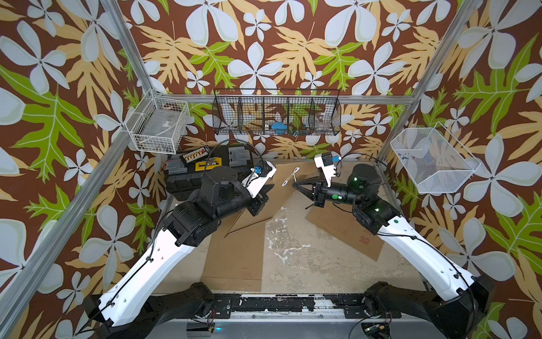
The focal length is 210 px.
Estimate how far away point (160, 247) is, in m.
0.398
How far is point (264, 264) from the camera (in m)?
0.858
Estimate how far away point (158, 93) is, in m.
0.938
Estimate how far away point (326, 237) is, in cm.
93.1
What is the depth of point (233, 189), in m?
0.436
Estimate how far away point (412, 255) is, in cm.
46.0
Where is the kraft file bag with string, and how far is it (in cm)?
(233, 262), 86.0 cm
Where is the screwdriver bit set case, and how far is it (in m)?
(188, 157), 0.960 m
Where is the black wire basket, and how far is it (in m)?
(273, 111), 0.983 m
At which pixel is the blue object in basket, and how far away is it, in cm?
(280, 128), 95.6 cm
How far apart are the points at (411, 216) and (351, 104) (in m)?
0.617
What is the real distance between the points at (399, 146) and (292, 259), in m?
0.812
